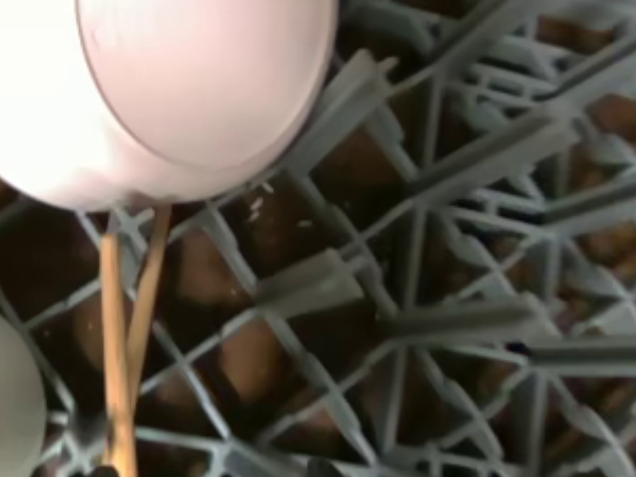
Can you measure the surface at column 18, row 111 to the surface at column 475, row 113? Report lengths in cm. 18.2 cm.
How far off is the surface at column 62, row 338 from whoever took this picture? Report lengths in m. 0.227 m.
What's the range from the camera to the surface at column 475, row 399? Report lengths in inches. 10.3 in.
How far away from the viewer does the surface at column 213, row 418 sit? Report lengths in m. 0.227 m.
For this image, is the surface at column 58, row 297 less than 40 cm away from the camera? Yes.
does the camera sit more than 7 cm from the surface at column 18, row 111 Yes.
